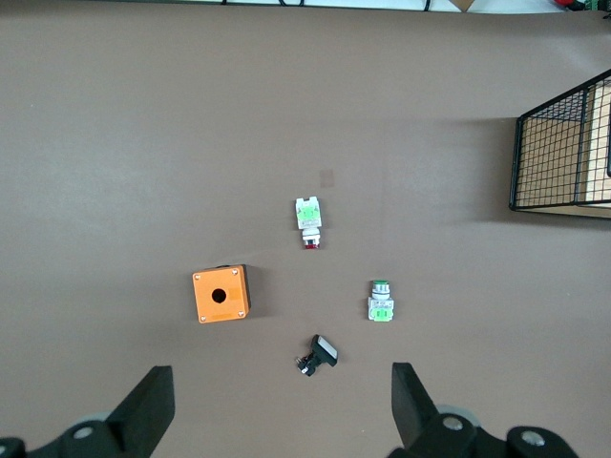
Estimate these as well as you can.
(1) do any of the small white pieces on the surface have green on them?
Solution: yes, the small white pieces have bright green parts.
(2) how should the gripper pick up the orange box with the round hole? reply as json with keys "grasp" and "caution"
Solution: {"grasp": "come down from above and close the fingers on two opposite sides of the box", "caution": "keep the fingertips out of the hole and squeeze only as hard as needed"}
(3) I want to know how far point (497, 257) is from the camera.
Solution: Approximately 24.4 in
(4) Now determine: point (471, 437) or point (179, 135), which is farther from the camera?
Solution: Point (179, 135)
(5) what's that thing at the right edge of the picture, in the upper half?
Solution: it's a black wire mesh basket.
(6) Measure the point located at (308, 218) to point (424, 66), straight line.
Solution: Approximately 12.6 in
(7) Looking at this photo, what's the depth of the point located at (308, 218)?
Solution: Approximately 23.4 in
